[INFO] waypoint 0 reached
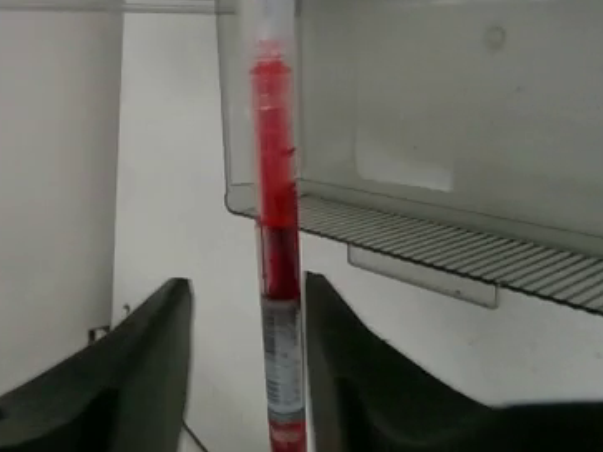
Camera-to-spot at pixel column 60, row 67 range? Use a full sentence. Seen from the camera, the spot at pixel column 60, row 67 lies at a depth of 19.8 inches.
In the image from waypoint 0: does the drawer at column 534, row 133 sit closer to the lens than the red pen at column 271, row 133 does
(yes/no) No
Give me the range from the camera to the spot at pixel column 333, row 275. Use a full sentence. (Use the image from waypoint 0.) The distance from the camera to the spot at pixel column 333, row 275 is 13.7 inches.
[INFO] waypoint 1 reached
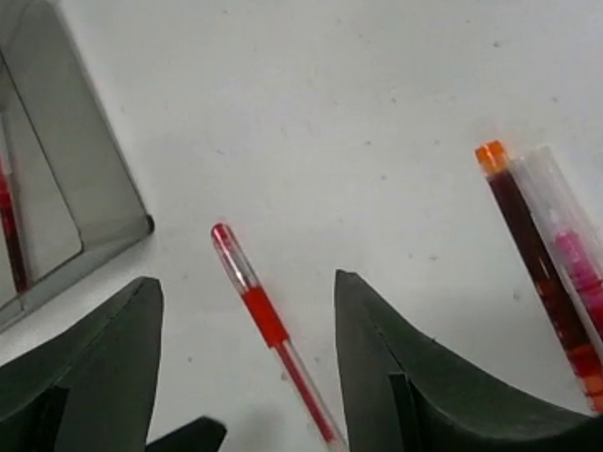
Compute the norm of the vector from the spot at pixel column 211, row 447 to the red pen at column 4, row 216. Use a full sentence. A straight line from the spot at pixel column 211, row 447 to the red pen at column 4, row 216 would be 10.0 inches long.
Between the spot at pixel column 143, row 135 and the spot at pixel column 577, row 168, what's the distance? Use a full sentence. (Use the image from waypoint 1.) The direct distance between the spot at pixel column 143, row 135 and the spot at pixel column 577, row 168 works out to 8.9 inches.
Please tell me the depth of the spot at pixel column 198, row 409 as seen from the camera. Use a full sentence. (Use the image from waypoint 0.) The distance from the camera to the spot at pixel column 198, row 409 comes out to 19.6 inches.
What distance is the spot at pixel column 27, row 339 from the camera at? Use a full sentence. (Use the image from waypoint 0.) The spot at pixel column 27, row 339 has a depth from the camera of 22.9 inches.
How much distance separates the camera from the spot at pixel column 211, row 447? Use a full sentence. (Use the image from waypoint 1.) From the look of it, the spot at pixel column 211, row 447 is 11.6 inches from the camera.
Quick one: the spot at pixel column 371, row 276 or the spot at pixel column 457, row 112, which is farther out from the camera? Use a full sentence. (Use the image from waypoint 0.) Of the spot at pixel column 457, row 112 and the spot at pixel column 371, row 276, the one sitting further away is the spot at pixel column 371, row 276.
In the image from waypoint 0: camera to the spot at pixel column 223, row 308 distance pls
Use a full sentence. The z-distance from the camera to the spot at pixel column 223, row 308 is 17.4 inches.
